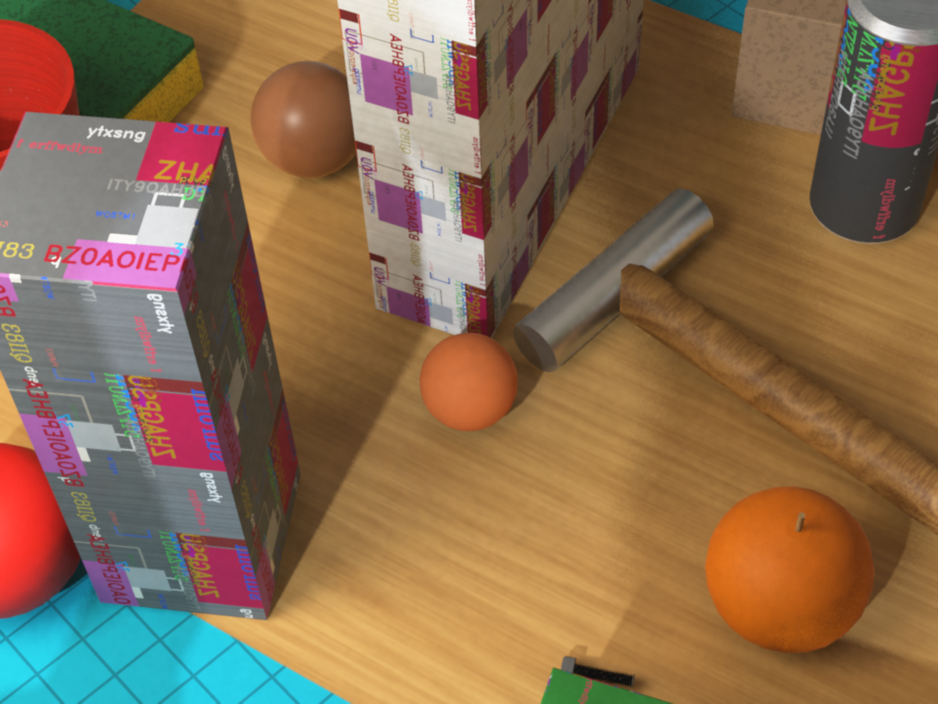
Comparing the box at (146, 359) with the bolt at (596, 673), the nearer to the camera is the box.
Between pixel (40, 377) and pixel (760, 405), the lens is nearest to pixel (40, 377).
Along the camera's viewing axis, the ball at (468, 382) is 0.708 m out.
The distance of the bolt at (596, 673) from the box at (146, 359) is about 0.228 m.
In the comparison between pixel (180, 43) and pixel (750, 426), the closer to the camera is pixel (750, 426).
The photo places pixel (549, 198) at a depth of 0.787 m.
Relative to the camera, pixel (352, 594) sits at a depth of 0.693 m.
